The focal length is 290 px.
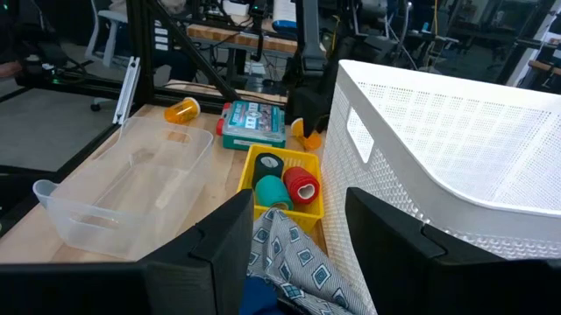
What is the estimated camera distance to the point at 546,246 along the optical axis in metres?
0.168

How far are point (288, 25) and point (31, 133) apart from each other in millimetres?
1740

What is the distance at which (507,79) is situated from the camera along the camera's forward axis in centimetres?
354.8

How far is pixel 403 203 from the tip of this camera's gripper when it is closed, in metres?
0.118

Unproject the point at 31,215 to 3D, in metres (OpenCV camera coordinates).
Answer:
(-0.310, 0.073, 0.356)

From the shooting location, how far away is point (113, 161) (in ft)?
1.539

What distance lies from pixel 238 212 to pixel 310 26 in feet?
2.006

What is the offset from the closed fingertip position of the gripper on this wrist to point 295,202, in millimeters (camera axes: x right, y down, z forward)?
(14, 44, 290)

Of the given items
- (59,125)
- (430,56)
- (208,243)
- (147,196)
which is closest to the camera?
(208,243)

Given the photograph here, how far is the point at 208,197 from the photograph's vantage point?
0.440 m

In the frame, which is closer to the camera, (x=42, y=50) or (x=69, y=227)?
(x=69, y=227)

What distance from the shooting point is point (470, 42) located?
12.276 feet

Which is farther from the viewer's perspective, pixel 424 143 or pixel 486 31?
pixel 486 31

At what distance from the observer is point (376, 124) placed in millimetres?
246

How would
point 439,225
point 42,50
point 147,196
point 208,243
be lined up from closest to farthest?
point 208,243 < point 439,225 < point 147,196 < point 42,50

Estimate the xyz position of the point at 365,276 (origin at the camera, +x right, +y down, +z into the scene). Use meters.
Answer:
(0.028, 0.038, 0.090)

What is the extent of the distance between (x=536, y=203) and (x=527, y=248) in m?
0.365

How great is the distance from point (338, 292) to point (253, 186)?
8.53 inches

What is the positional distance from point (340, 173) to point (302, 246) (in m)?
0.099

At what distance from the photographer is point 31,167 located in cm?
154.1

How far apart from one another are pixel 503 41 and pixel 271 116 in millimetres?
4387

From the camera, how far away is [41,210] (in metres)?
0.365

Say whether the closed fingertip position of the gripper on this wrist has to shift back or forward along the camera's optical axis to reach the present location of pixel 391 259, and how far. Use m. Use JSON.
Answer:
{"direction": "back", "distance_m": 0.036}

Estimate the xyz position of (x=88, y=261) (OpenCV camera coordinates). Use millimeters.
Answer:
(-213, 116, 318)

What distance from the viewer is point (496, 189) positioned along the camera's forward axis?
0.494 metres

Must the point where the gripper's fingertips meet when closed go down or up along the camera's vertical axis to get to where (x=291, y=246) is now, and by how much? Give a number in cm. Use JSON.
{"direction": "down", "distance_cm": 7.6}
